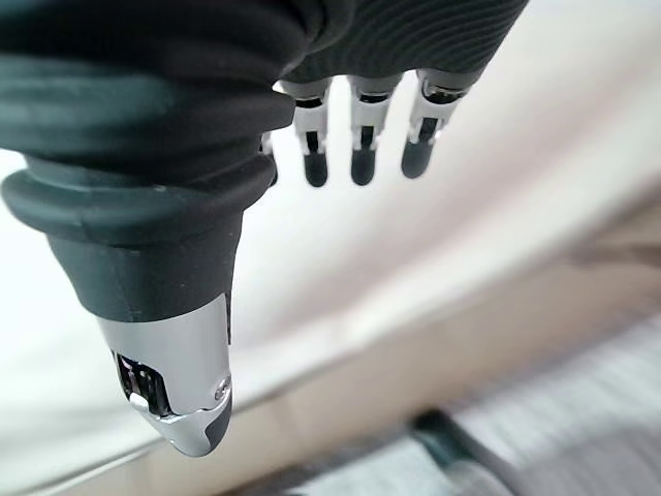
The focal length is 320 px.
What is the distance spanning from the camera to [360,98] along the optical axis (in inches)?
5.01

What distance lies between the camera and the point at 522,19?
10.13 inches

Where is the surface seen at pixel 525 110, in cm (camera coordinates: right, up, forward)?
(17.3, 12.8, 26.9)

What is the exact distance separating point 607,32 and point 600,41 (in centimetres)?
1.1

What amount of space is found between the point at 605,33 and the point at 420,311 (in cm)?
29.3

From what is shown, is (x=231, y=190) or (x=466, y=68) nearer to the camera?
(x=231, y=190)

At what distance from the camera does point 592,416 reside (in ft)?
1.642

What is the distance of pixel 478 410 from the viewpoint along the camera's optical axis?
21.42 inches

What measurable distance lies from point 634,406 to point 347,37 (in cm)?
68.8

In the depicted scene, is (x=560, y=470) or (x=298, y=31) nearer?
(x=298, y=31)

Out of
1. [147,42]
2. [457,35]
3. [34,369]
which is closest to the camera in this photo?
[147,42]

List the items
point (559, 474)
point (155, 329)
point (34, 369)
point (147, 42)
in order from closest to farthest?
point (147, 42) → point (155, 329) → point (34, 369) → point (559, 474)

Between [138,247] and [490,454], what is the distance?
0.631 meters

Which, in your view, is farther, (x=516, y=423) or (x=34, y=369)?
(x=516, y=423)

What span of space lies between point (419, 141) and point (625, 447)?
618 mm

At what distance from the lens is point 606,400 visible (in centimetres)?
50.4

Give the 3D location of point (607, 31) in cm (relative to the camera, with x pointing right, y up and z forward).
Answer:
(24.4, 19.5, 26.4)

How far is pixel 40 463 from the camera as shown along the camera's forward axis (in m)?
0.428

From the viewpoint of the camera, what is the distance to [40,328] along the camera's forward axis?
1.003ft

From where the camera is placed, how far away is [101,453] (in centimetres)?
43.2

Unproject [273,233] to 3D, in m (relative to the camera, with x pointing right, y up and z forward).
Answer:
(-0.040, 0.029, 0.298)

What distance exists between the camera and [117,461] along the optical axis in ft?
1.447

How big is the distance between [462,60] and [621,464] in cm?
65.0
